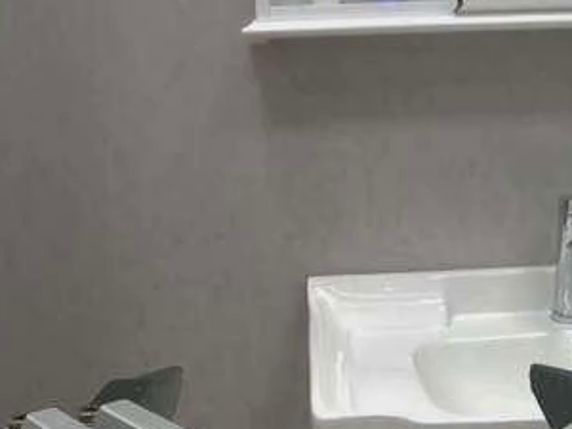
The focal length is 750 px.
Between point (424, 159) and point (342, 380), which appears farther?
point (424, 159)

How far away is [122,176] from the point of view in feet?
3.723

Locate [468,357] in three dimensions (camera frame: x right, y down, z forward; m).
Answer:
(0.254, 0.198, 1.025)

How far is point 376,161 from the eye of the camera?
112.3cm

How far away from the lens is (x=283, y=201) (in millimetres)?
1137

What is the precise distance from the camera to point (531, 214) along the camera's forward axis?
113.1cm

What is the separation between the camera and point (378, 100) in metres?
1.109

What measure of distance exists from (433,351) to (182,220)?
0.422 metres

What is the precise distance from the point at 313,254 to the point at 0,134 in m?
0.501

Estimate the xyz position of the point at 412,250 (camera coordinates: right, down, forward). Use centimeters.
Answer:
(19.7, 5.5, 114.4)

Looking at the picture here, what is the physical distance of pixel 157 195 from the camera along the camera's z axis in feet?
3.737

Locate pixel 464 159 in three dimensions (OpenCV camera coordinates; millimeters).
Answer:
(272, -84, 1120)

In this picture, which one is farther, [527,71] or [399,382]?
[527,71]

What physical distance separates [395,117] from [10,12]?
584mm

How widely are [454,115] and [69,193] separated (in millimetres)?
591

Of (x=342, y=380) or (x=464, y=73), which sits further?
(x=464, y=73)

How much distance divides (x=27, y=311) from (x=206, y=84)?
0.447m

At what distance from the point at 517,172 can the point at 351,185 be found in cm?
25.4

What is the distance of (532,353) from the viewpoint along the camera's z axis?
1.043m

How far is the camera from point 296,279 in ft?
3.789

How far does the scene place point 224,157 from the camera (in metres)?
1.128
